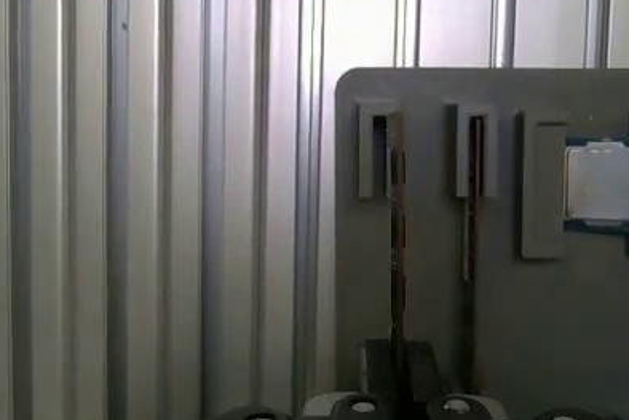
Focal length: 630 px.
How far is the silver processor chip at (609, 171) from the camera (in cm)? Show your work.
Real size ≈ 3.3 cm
Endpoints: (609, 141), (609, 225)
Apparent size = 225 − 141 = 84 px
Depth = focal length × real size / apparent size = 630 × 3.3 / 84 = 24.8 cm
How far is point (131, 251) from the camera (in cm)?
25.9
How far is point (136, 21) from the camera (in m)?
0.25
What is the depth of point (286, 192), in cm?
25.8
